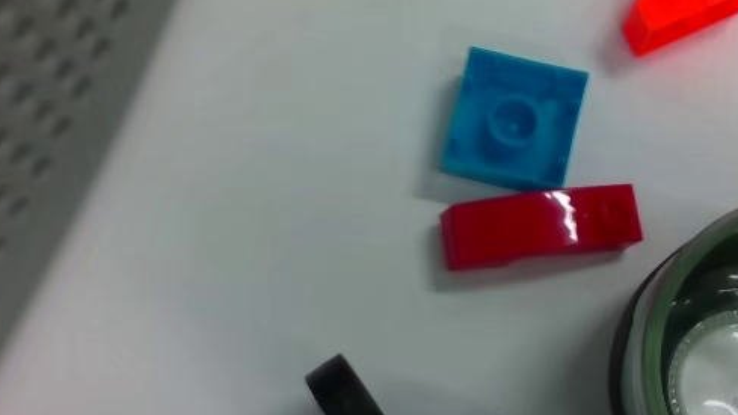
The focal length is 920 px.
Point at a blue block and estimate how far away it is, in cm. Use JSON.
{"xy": [513, 118], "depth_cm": 24.0}
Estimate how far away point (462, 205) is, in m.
0.234
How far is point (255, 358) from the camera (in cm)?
24.1
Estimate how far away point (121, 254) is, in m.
0.247
